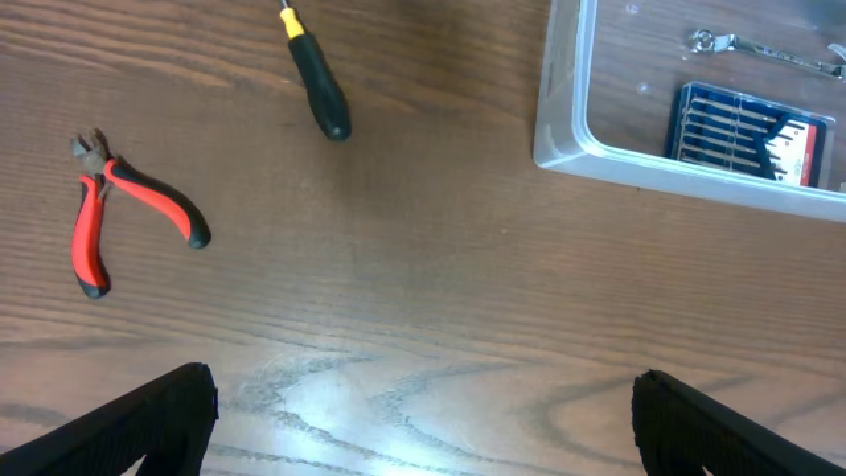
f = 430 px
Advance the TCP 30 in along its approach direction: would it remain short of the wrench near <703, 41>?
no
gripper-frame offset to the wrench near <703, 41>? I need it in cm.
23.0 cm right; 6.5 cm up; 31.8 cm forward
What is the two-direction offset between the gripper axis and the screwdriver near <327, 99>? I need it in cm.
6.9 cm left; 2.8 cm up
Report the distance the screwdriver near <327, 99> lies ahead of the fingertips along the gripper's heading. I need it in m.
about 0.241 m
